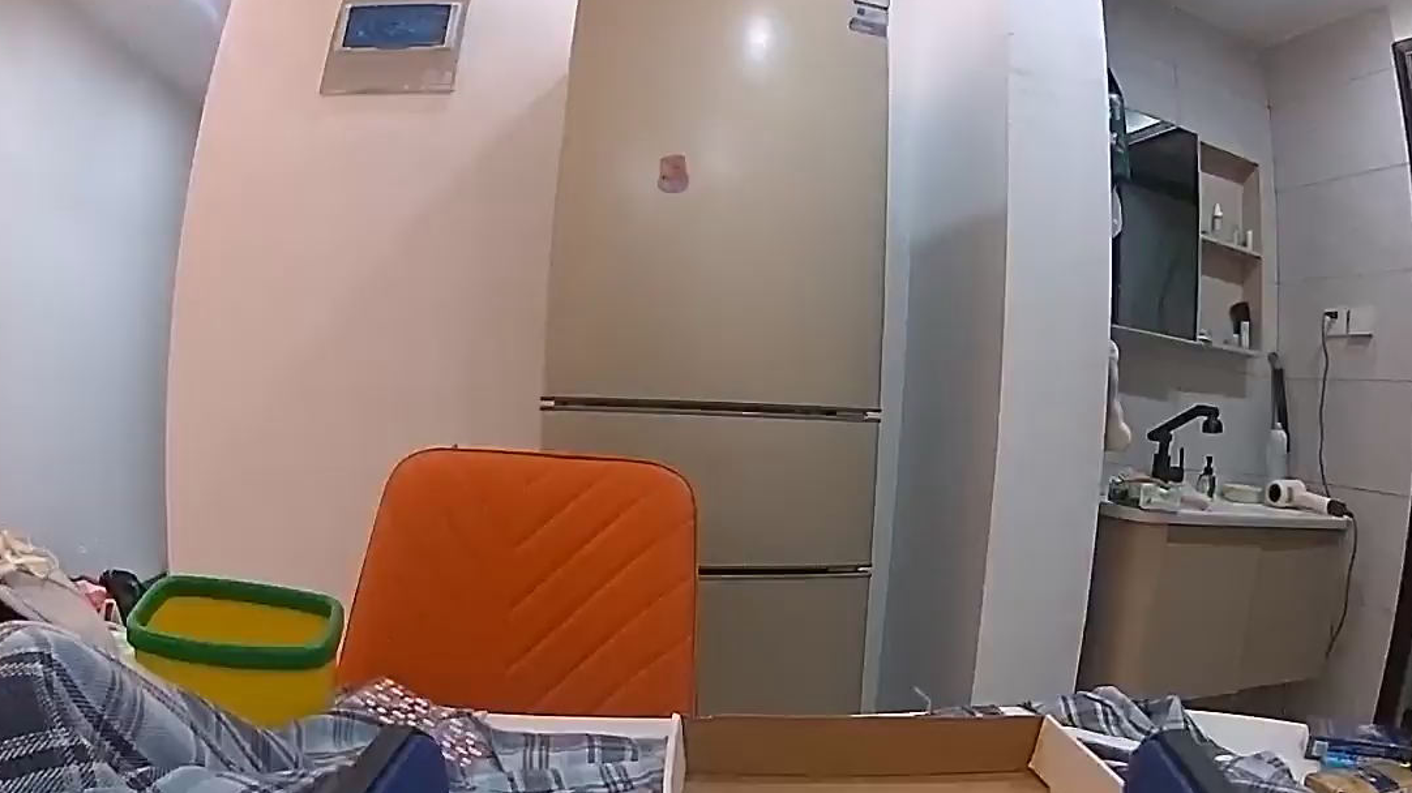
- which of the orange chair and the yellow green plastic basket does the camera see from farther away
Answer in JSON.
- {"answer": "orange chair"}
